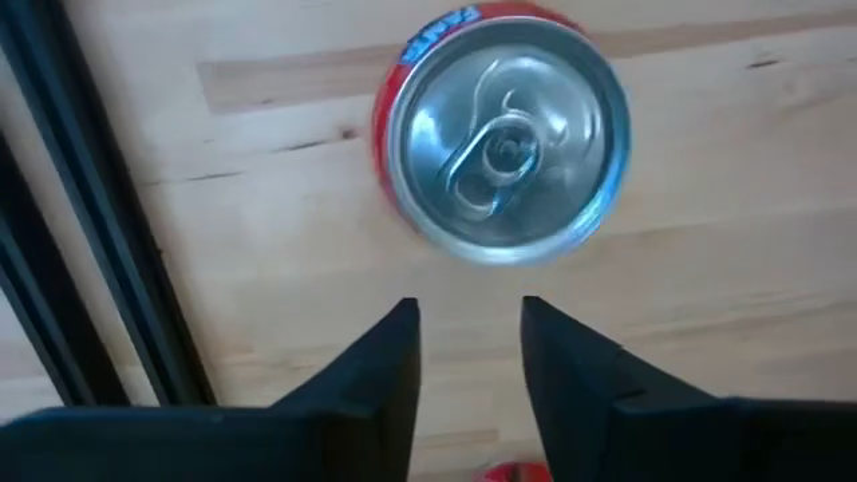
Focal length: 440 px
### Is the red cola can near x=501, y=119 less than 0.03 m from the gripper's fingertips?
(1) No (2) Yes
1

